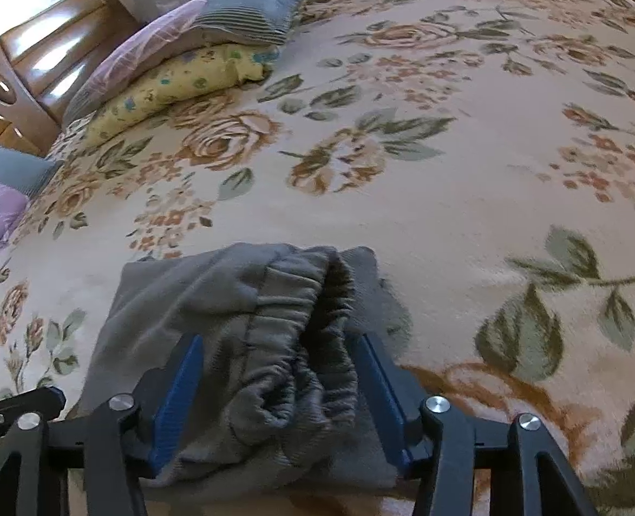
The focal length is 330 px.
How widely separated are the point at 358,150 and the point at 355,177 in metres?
0.04

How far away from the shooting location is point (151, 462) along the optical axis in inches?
2.31

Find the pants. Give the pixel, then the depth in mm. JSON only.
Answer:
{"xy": [185, 307], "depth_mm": 158}

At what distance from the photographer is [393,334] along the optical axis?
18.8 cm

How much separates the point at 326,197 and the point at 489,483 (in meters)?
0.24

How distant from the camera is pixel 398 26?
46.8cm

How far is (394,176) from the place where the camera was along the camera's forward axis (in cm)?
27.1

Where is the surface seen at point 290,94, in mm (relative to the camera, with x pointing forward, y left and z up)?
(423, 32, 227)

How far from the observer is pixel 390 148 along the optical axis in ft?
0.96

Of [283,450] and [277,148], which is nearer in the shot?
[283,450]

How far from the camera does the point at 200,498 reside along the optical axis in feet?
0.42

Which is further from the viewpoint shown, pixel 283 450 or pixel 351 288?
pixel 351 288

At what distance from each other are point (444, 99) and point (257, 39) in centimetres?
33.4

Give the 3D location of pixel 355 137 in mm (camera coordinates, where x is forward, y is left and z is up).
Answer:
(319, -41, 120)

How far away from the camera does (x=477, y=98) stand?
0.30 m

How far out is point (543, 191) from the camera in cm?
20.7

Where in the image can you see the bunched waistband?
(309, 312)

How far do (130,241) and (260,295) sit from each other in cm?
29.0

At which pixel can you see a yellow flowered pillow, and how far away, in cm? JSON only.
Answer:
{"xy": [174, 85], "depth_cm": 50.7}

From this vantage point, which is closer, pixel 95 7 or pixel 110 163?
pixel 110 163
